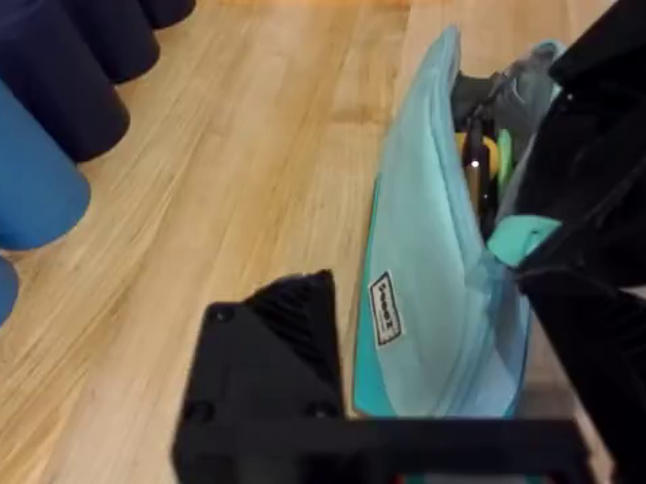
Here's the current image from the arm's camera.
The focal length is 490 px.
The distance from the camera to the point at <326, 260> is 30.4cm.
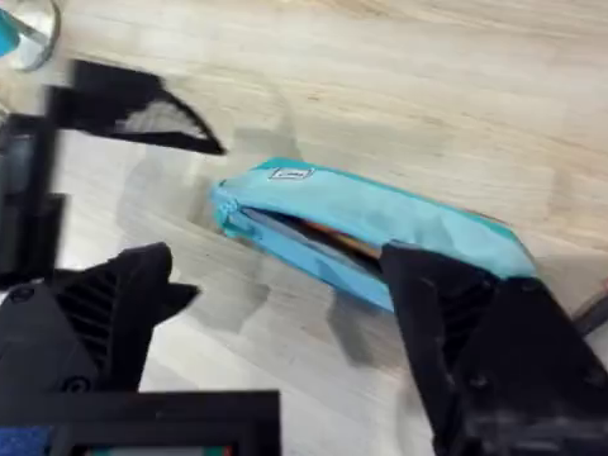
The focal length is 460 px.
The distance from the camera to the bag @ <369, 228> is 27.9cm.
